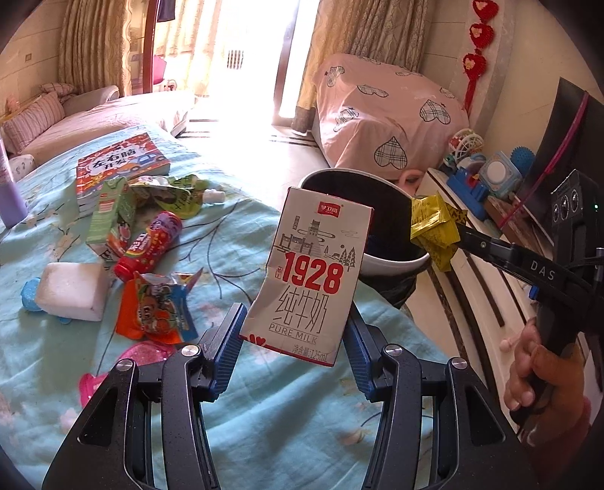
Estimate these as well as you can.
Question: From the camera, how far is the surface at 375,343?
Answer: 81 millimeters

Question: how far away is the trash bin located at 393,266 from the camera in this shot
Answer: 227 millimeters

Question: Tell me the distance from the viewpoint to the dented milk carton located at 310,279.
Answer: 107 millimeters

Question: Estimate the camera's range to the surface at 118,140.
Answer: 409 millimeters

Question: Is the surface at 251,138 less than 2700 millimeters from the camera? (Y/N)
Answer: Y

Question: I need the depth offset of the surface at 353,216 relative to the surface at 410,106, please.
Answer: -935 millimeters

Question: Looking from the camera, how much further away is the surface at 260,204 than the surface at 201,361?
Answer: 213 millimeters

